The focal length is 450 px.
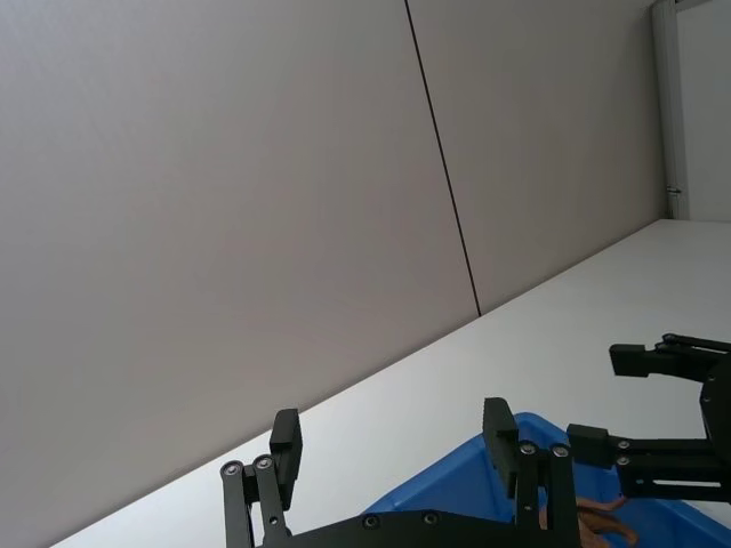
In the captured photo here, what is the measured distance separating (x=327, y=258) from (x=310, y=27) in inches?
10.09

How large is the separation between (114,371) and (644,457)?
1.477ft

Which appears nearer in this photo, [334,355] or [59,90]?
[59,90]

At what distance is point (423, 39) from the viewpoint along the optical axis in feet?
1.81

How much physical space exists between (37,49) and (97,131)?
78 mm

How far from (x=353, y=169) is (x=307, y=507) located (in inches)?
14.12

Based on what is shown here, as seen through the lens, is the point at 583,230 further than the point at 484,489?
Yes

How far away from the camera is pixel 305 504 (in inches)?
15.89

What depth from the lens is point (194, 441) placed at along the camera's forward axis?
0.49 m

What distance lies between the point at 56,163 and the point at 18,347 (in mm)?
171

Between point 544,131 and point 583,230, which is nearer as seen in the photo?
point 544,131

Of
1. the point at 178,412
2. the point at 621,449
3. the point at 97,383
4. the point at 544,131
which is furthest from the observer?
the point at 544,131

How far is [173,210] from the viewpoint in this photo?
453 mm

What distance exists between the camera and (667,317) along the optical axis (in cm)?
52.7

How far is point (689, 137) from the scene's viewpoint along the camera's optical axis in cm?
72.3

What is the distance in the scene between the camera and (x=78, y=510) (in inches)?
17.59

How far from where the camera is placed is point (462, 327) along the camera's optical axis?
63.5 centimetres

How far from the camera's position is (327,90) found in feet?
1.67

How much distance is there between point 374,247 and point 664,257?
1.492 feet

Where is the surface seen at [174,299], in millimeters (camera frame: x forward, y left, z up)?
(463, 199, -33)

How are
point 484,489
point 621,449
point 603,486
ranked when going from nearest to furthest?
point 621,449
point 603,486
point 484,489

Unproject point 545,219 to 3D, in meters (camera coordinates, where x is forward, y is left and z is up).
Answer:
(0.685, -0.272, 0.072)

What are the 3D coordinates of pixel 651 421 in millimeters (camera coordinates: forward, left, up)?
(388, -247, -135)
